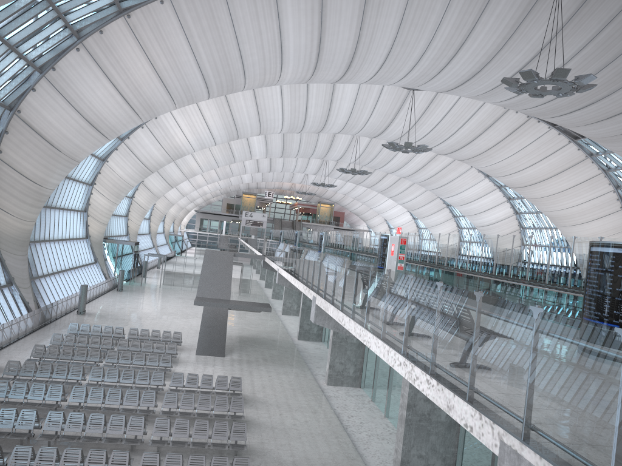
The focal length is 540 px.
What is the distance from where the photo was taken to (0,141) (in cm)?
2513

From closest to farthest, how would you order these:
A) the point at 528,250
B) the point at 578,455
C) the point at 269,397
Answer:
1. the point at 578,455
2. the point at 528,250
3. the point at 269,397

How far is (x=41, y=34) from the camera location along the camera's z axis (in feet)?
70.9

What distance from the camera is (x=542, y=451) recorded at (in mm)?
3936

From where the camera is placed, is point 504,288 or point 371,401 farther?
point 371,401

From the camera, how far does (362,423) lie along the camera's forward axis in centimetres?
1951

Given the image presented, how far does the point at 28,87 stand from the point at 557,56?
2663cm

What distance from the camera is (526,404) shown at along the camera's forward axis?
4190 millimetres

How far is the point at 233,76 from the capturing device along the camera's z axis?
29.5 metres

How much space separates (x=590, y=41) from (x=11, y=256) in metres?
32.2

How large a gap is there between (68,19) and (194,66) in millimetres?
6786

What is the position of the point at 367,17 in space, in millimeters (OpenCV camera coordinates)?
(2769, -10642, 26547)

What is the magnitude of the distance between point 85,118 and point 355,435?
20.2 meters

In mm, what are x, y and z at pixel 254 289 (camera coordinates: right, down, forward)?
(-6285, 6285, 60254)

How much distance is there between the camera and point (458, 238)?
67.1 ft

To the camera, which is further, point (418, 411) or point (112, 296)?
point (112, 296)

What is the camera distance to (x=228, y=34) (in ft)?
85.6

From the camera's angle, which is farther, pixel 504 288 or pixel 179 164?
pixel 179 164

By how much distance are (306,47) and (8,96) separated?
47.2 feet

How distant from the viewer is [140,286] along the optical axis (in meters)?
50.8

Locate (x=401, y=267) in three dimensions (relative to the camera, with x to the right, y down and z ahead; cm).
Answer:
(315, 121, 1867)

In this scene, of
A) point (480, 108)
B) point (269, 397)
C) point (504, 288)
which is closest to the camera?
point (504, 288)

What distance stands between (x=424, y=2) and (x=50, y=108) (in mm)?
18578
